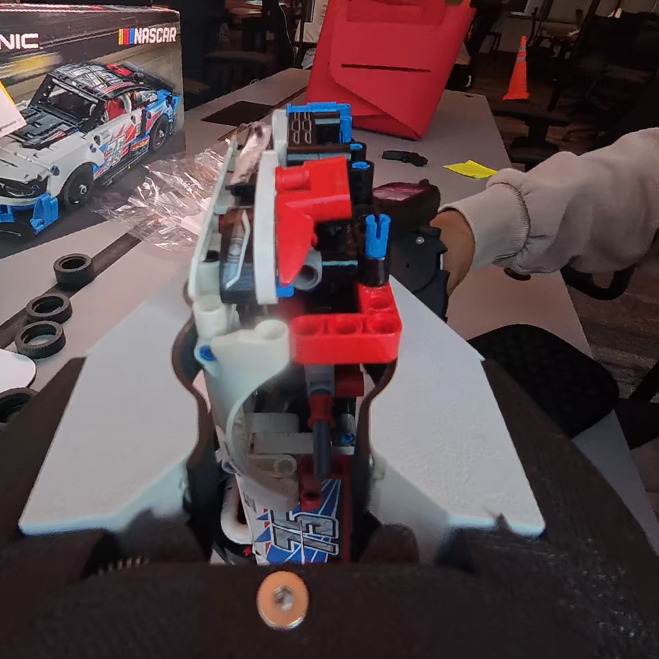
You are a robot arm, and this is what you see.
Prompt: Which is the more faraway one, the car at 289,238 or the table at 129,277?
Response: The table

Prompt: How far off is the box at 74,127 from whoever took this picture? Roughly is fine. Say it as you would aloud.
Response: Forty-nine centimetres

Prompt: Of the point at 650,67 and the point at 358,244, is the latter farther from the camera?
Response: No

Prompt: Along the viewing direction, how far away is the point at 259,391? Roughly is fine. Say it as you would aloud.
Response: Eleven centimetres

